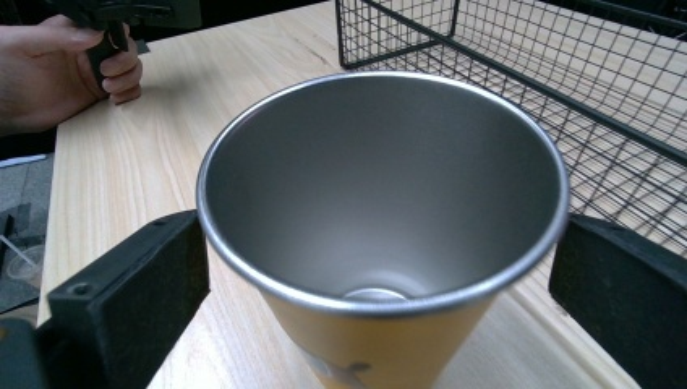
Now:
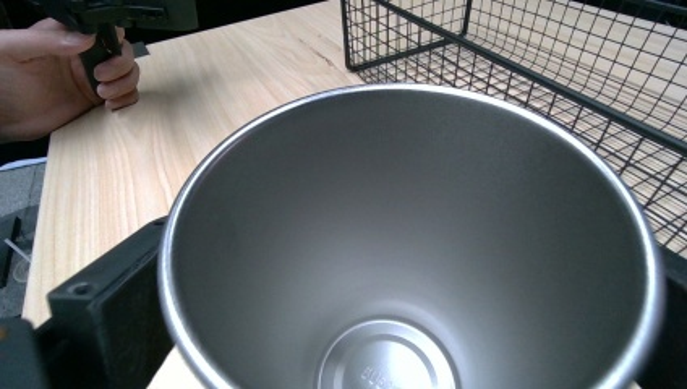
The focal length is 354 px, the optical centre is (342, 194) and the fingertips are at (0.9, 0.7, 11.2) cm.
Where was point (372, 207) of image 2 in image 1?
[362, 178]
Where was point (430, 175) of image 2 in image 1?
[411, 149]
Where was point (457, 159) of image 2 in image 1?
[434, 134]
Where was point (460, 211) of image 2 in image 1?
[439, 180]
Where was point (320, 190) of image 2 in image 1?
[317, 161]
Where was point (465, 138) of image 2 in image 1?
[440, 116]
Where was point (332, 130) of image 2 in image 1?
[328, 109]
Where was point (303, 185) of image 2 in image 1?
[303, 156]
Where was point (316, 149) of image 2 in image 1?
[314, 125]
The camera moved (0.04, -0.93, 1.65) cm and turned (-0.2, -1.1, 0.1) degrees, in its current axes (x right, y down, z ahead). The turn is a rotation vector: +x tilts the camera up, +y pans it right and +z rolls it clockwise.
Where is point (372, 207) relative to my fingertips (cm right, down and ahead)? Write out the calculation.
Same point in image 1: (362, 178)
Lens distortion: small
Corrected for the turn = (362, 178) rotated by (0.2, 1.1, -0.1) degrees = (369, 177)
Disparity in y = 177 - 207 = -30 px
Pixels from centre = 177 - 194 = -17 px
Depth = (focal length · move down - pixels from centre · move ahead) / disparity = (354 · (-0.93) - (-17) · 1.65) / (-30) = (-329.22 - (-28.05)) / (-30) = -301.17 / (-30) = 10.0 cm
Right of the camera = (x - centre x) · depth / focal length = (372 - 342) · 10.0 / 354 = 0.8 cm
Down from the camera = (y - centre y) · depth / focal length = (207 - 194) · 10.0 / 354 = 0.4 cm
From the fingertips = (right, down, depth) - fingertips = (0.8, 0.4, 10.0) - (0.9, 0.7, 11.2) = (-0.1, -0.3, -1.2) cm
Would the fingertips close on that exact spot? yes
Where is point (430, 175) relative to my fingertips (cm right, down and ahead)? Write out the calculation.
Same point in image 1: (411, 149)
Lens distortion: small
Corrected for the turn = (411, 149) rotated by (0.2, 1.1, -0.1) degrees = (418, 147)
Disparity in y = 147 - 175 = -28 px
Pixels from centre = 147 - 194 = -47 px
Depth = (focal length · move down - pixels from centre · move ahead) / disparity = (354 · (-0.93) - (-47) · 1.65) / (-28) = (-329.22 - (-77.55)) / (-28) = -251.67 / (-28) = 9.0 cm
Right of the camera = (x - centre x) · depth / focal length = (430 - 342) · 9.0 / 354 = 2.2 cm
Down from the camera = (y - centre y) · depth / focal length = (175 - 194) · 9.0 / 354 = -0.5 cm
From the fingertips = (right, down, depth) - fingertips = (2.2, -0.5, 9.0) - (0.9, 0.7, 11.2) = (1.3, -1.2, -2.2) cm
Would the fingertips close on that exact spot? maybe
